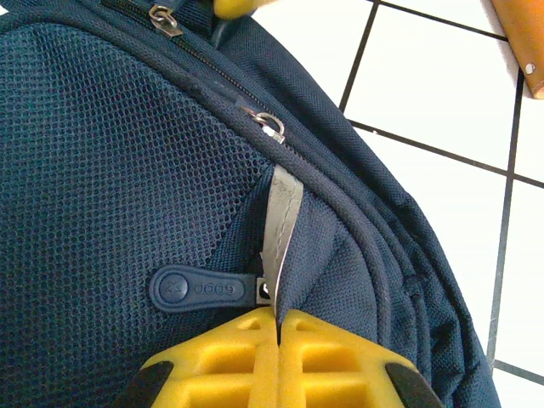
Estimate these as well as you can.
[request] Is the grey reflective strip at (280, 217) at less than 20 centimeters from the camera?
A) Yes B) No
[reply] A)
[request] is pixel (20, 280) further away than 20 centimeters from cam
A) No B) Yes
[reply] A)
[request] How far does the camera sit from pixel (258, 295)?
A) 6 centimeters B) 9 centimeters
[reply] B)
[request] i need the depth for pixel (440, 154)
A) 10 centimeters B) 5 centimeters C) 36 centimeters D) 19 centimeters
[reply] D)
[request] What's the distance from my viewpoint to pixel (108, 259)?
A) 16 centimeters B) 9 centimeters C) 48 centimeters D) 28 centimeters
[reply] B)
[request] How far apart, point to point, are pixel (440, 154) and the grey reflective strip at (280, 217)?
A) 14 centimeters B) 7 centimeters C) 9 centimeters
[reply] A)
